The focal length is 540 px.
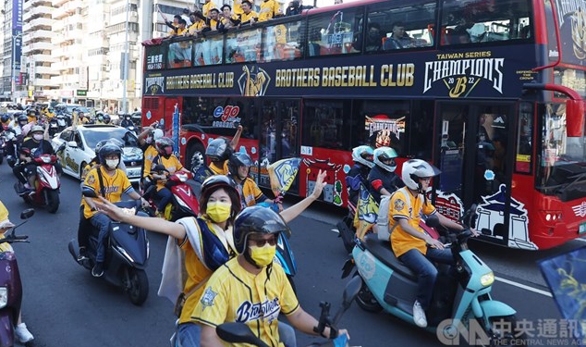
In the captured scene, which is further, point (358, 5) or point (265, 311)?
point (358, 5)

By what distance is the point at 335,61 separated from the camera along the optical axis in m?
10.3

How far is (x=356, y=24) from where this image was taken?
32.5ft

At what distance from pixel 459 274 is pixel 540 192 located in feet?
10.8

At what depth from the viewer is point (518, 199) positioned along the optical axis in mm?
7440

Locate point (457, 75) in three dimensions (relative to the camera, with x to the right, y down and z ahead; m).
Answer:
(2.52, -1.50, 8.25)

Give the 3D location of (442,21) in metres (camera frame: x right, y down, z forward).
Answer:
(2.35, -2.39, 8.50)

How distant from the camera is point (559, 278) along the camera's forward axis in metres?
2.40

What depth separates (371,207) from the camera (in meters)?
6.83

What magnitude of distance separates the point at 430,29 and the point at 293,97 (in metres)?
3.39

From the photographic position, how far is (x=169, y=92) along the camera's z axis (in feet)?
50.6

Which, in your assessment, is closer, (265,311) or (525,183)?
(265,311)

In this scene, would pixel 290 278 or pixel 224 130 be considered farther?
pixel 224 130

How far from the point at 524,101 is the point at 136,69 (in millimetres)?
58939

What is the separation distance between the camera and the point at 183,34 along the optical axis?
1457 cm

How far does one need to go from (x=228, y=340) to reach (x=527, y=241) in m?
6.21

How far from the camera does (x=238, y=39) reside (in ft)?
41.2

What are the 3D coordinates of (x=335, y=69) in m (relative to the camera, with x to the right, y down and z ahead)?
(0.80, -1.99, 10.29)

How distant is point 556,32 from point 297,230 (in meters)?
5.00

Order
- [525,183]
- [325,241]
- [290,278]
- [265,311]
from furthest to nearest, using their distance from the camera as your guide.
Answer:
[325,241] → [525,183] → [290,278] → [265,311]

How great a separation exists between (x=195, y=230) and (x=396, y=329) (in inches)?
113

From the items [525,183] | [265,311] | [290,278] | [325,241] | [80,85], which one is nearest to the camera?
[265,311]

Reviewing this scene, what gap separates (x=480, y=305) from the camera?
14.8 feet
